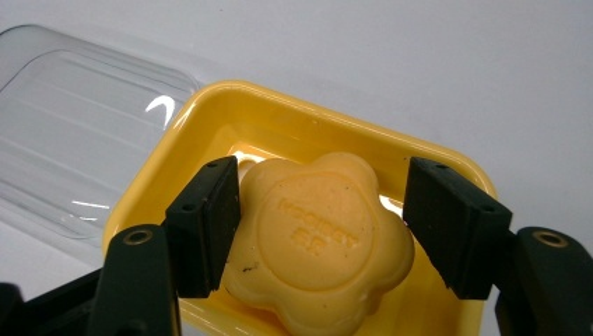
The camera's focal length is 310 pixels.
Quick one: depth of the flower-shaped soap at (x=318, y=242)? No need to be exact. 9 cm.
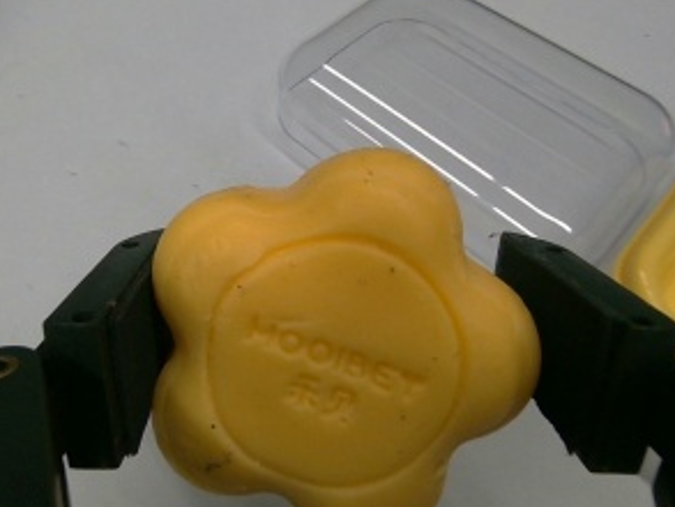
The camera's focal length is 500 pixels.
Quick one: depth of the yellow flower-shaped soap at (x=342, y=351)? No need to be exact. 7 cm.
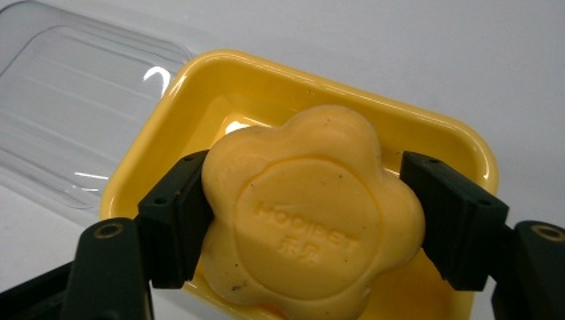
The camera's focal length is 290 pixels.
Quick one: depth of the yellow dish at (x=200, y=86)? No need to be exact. 13 cm.
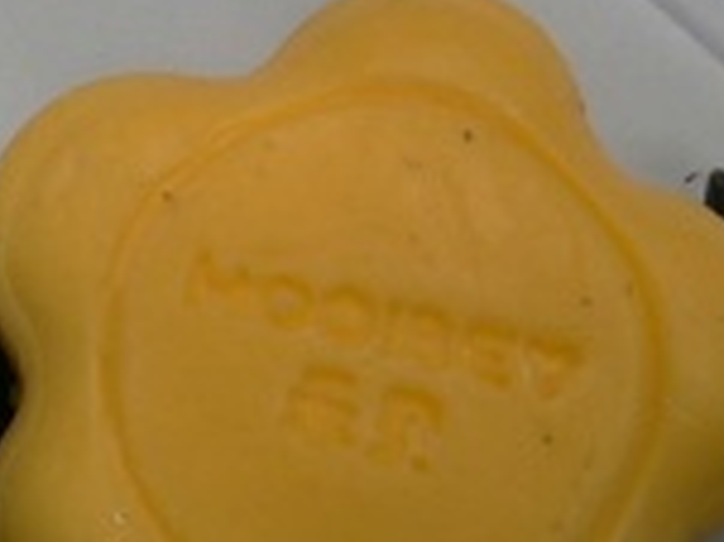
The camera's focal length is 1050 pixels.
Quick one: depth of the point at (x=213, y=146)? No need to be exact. 8 cm.
